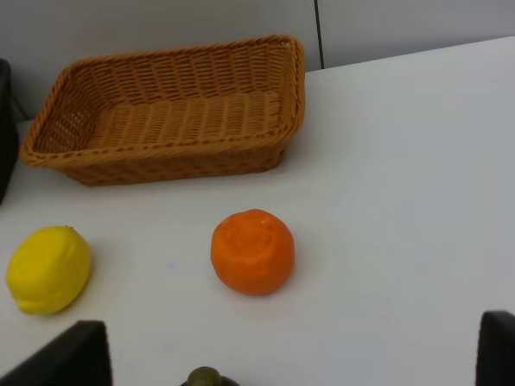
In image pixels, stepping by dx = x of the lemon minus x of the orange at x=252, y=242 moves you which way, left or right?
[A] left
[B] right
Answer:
[A] left
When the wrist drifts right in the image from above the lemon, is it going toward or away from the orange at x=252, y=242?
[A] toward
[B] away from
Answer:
[A] toward
